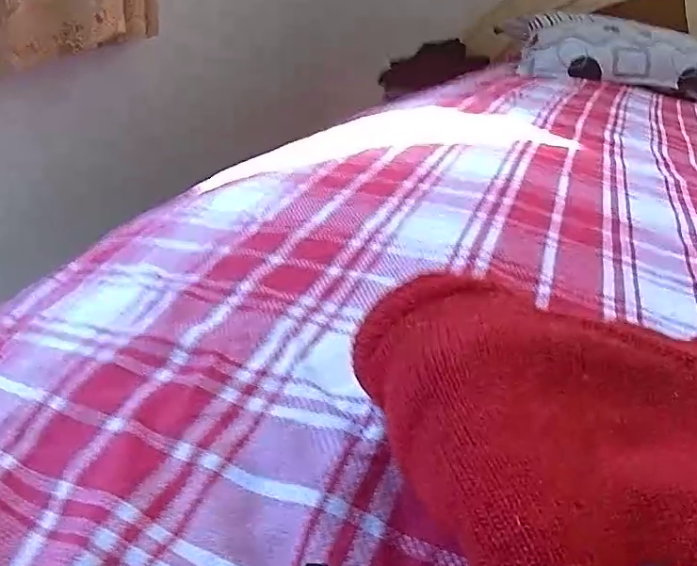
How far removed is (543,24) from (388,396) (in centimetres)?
135.7

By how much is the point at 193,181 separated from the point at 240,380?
1394mm

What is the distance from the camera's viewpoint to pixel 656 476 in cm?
14.0

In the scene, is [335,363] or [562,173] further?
[562,173]

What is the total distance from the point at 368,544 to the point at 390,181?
0.363m

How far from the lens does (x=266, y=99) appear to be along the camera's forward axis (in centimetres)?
175.7

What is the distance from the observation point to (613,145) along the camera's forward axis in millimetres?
679

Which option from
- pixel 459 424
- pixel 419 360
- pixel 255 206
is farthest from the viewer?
pixel 255 206

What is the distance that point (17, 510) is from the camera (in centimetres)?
19.2

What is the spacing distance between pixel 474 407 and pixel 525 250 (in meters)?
0.235

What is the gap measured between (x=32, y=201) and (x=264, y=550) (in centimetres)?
116.5

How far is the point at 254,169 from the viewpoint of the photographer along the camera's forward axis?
584 millimetres

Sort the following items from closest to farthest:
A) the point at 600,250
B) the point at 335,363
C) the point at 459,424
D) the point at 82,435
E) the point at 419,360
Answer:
the point at 459,424, the point at 419,360, the point at 82,435, the point at 335,363, the point at 600,250

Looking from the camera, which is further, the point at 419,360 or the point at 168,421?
the point at 168,421

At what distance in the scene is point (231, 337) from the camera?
29.0 centimetres

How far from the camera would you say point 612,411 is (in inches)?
6.55

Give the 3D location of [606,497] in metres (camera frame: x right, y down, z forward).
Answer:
(0.067, 0.055, 0.132)

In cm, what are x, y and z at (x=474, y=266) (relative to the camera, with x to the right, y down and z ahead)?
(7.7, -1.1, 35.4)

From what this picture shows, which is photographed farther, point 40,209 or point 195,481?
point 40,209

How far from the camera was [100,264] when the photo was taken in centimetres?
39.3

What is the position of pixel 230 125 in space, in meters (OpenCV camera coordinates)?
(-0.355, -0.467, 1.639)

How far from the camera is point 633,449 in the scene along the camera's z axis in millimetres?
151

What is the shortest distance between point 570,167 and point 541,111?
300 millimetres
